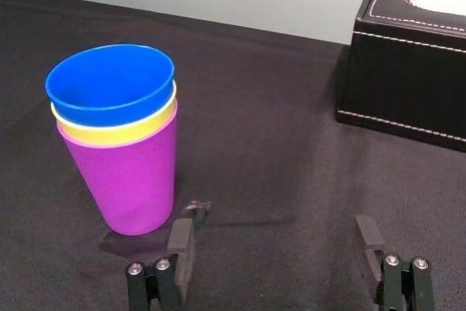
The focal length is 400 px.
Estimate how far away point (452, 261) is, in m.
0.234
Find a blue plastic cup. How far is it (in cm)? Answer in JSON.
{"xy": [114, 84], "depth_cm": 22.8}
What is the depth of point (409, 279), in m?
0.147
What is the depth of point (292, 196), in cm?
27.4
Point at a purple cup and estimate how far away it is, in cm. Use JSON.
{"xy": [127, 177], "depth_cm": 20.5}
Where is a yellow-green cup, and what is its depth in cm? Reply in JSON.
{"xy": [127, 132], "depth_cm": 18.7}
